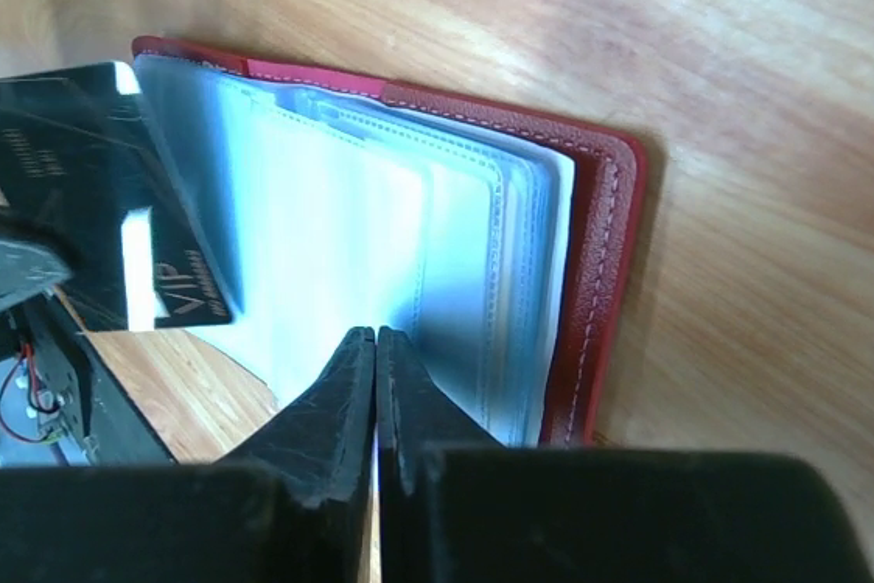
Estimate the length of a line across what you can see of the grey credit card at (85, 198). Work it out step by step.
Real size ≈ 8.0 cm
Edge pixels: (34, 74), (140, 328)
Apparent size = √((140 − 34)² + (328 − 74)²) = 275 px
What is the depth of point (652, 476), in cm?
3.3
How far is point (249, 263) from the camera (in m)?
0.195
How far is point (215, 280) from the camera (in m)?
0.199
